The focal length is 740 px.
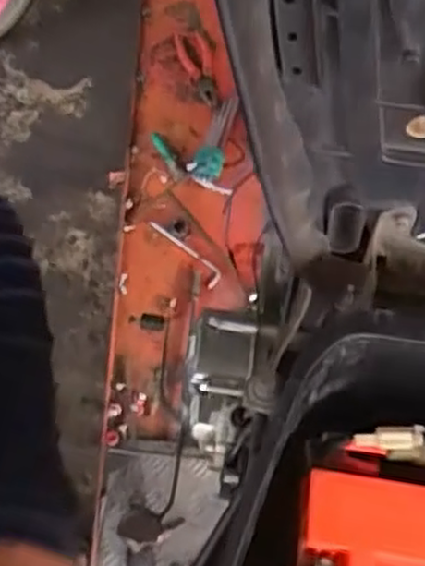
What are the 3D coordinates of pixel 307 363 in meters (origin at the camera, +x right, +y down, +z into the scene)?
(0.049, 0.041, 0.384)

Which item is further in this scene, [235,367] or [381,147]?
[235,367]

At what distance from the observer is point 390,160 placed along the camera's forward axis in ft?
1.302

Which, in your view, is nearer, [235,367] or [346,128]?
[346,128]

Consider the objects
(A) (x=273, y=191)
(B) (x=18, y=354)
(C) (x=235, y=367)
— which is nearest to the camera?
(B) (x=18, y=354)

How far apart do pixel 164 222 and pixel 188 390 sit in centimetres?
51.9

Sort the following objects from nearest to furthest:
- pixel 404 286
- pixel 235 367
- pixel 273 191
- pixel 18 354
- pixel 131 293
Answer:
pixel 18 354 < pixel 273 191 < pixel 404 286 < pixel 235 367 < pixel 131 293

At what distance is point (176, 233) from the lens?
1194 mm

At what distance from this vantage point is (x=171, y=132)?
125.4cm

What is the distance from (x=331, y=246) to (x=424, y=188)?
0.068m

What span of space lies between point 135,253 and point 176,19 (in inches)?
19.11

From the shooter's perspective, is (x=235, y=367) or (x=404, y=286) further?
(x=235, y=367)

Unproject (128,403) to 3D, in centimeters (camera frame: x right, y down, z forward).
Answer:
(-12.0, 17.3, 105.9)

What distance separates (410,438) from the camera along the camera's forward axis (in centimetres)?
40.2

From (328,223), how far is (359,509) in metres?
0.161

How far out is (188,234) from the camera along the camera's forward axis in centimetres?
119.0

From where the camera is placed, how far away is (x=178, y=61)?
1.326 metres

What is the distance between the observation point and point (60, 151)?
1730 mm

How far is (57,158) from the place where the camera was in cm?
172.3

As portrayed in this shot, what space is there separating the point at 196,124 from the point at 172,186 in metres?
0.147

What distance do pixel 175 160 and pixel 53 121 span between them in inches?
25.41

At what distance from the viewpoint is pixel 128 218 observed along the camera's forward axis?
3.926ft

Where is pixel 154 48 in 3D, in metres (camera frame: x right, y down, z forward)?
(-0.107, -0.435, 1.341)
